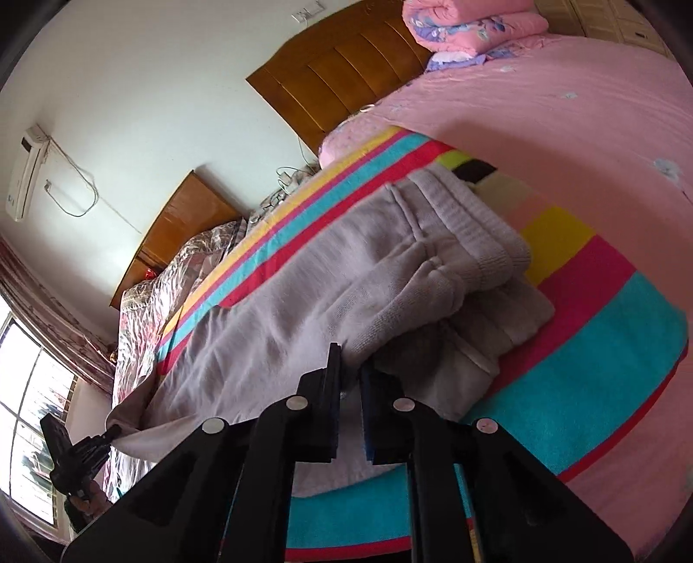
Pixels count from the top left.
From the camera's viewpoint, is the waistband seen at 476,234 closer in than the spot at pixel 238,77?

Yes

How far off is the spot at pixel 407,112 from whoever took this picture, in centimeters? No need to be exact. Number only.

77

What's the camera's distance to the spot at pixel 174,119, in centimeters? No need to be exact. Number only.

113

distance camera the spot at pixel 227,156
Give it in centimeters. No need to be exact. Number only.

139

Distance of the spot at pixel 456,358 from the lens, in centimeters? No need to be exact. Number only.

13

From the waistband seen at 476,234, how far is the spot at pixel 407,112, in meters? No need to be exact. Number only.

0.84

